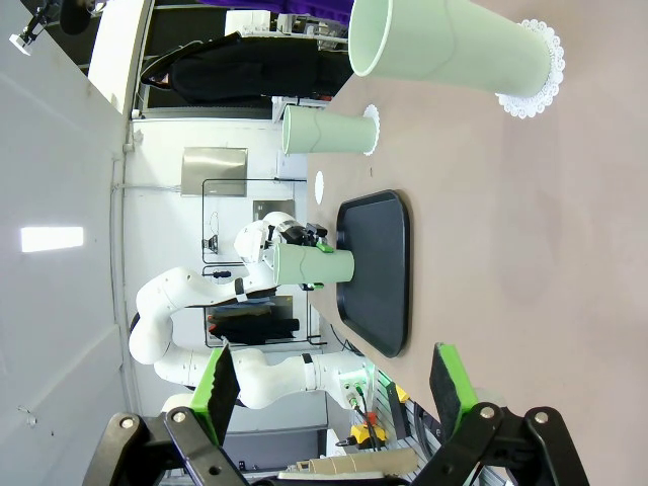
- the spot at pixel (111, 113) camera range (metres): 3.423
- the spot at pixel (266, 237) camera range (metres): 0.876
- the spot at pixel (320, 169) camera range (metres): 1.059
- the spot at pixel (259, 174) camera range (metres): 4.374
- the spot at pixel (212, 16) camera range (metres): 3.971
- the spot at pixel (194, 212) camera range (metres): 4.181
